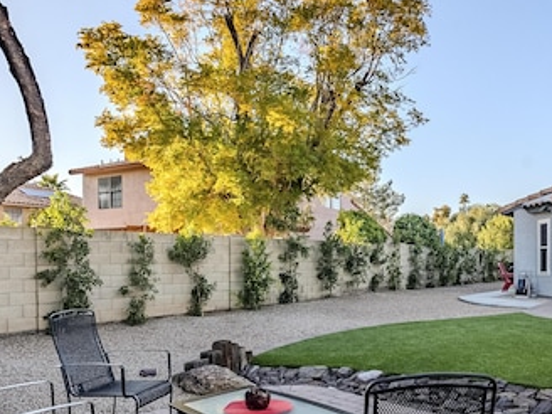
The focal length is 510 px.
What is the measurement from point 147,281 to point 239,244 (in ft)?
9.64

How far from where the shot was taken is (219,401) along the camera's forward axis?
12.4ft

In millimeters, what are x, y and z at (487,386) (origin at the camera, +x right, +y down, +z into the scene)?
(907, 771, 1998)

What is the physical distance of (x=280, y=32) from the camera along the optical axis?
59.5ft

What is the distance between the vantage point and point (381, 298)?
1703 centimetres

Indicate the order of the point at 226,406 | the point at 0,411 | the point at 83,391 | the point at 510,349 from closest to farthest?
1. the point at 226,406
2. the point at 83,391
3. the point at 0,411
4. the point at 510,349

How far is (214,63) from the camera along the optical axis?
62.9 ft

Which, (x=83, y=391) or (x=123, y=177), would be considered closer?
(x=83, y=391)

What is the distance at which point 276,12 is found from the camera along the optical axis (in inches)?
709

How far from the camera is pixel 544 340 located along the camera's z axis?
26.0 feet

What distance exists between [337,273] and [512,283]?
6416mm

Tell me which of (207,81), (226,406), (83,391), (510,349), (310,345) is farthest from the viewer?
(207,81)

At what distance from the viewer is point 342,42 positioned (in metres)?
18.1

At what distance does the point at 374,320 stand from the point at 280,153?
6278mm

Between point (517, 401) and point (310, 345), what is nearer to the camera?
point (517, 401)

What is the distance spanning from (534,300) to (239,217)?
32.2 ft

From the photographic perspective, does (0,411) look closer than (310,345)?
Yes

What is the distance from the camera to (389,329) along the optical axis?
10.2 meters

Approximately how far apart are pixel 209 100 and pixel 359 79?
5.23m

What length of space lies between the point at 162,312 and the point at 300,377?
6384 millimetres

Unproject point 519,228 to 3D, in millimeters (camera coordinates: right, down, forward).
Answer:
(8126, 670, 15825)

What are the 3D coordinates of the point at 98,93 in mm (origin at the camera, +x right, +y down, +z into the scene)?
(-5476, -3522, 17822)

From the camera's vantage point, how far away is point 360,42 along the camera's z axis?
1796 centimetres
